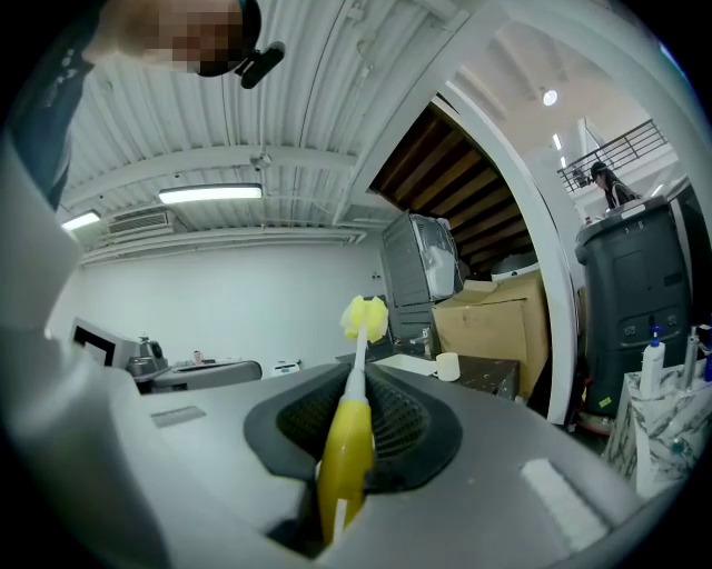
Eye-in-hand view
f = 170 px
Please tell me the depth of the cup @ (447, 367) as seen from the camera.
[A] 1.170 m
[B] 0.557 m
[B] 0.557 m

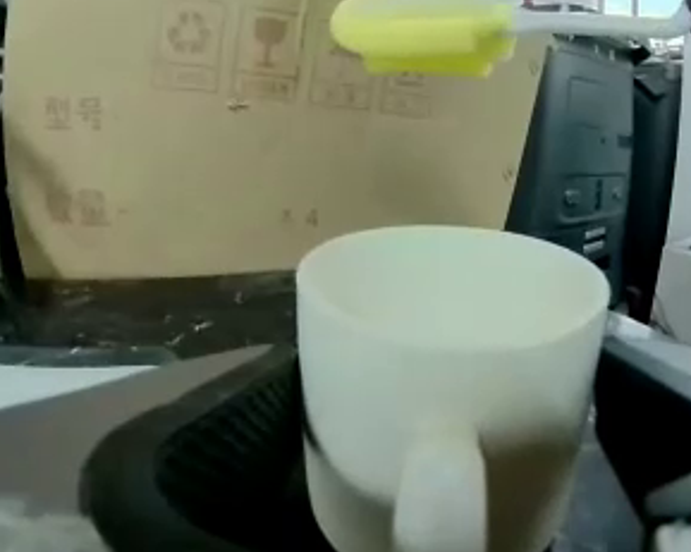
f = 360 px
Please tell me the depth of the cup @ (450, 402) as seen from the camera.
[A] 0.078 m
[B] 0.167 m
[A] 0.078 m

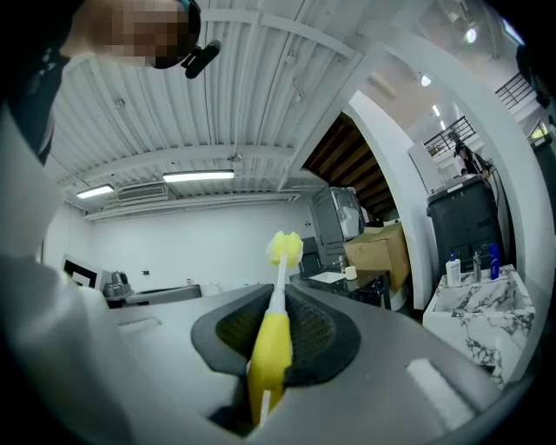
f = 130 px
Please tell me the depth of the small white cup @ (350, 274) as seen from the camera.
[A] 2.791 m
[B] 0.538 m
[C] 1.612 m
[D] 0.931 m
[D] 0.931 m

